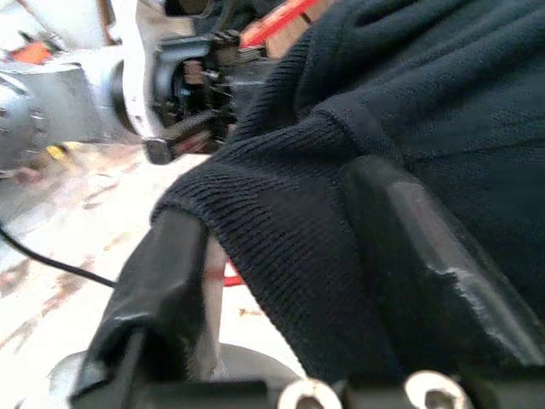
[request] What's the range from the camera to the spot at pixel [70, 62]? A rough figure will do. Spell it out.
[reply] Nineteen centimetres.
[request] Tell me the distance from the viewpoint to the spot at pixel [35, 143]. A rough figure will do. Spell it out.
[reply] Twenty centimetres.
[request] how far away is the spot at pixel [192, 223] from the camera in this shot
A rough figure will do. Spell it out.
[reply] Seven centimetres.
